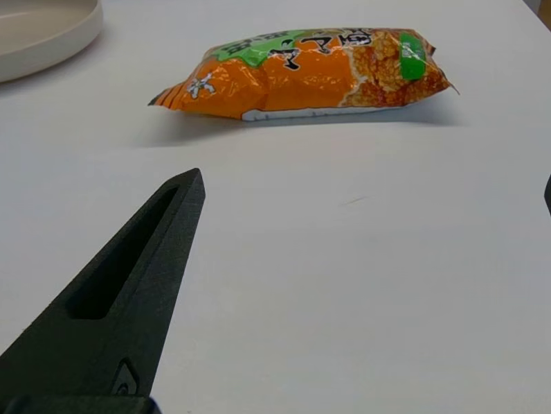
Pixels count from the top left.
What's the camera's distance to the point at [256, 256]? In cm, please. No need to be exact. The camera is 28 centimetres from the point at [256, 256].
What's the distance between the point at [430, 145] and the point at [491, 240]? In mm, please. Best guess: 97 millimetres.
